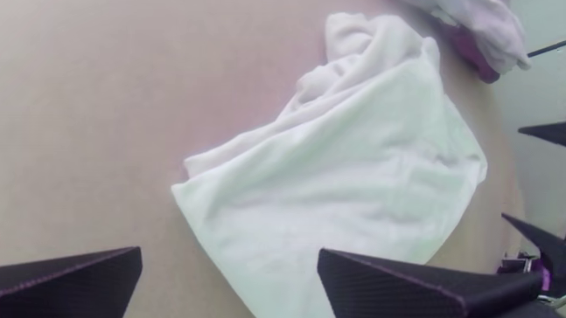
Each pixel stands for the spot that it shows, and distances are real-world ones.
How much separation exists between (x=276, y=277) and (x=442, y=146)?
0.16 metres

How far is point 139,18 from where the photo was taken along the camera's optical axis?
16.0 centimetres

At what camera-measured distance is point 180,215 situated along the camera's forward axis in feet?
0.51

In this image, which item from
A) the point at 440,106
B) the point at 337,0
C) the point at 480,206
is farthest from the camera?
the point at 480,206

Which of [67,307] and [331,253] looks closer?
[67,307]

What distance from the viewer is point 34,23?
0.12 meters

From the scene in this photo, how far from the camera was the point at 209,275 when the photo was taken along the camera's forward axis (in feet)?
0.52

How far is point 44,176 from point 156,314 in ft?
0.32

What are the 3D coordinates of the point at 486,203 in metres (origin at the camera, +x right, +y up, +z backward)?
(0.318, -0.060, -0.383)

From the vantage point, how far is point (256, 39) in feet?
0.67

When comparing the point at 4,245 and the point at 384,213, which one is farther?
the point at 384,213

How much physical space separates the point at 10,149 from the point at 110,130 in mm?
59

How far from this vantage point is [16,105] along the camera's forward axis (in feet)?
0.37

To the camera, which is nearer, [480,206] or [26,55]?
[26,55]

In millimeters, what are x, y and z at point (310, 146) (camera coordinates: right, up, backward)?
(15, 7, -162)

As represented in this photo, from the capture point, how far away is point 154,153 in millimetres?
153

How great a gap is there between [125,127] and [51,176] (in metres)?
0.05

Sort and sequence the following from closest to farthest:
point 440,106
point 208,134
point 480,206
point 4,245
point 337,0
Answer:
1. point 4,245
2. point 208,134
3. point 440,106
4. point 337,0
5. point 480,206

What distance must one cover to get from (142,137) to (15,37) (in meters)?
0.11

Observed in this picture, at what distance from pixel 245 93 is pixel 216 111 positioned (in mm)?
25

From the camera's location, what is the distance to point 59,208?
0.394ft

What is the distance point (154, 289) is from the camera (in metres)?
0.14

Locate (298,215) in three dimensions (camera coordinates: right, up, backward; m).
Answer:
(0.009, -0.029, -0.157)
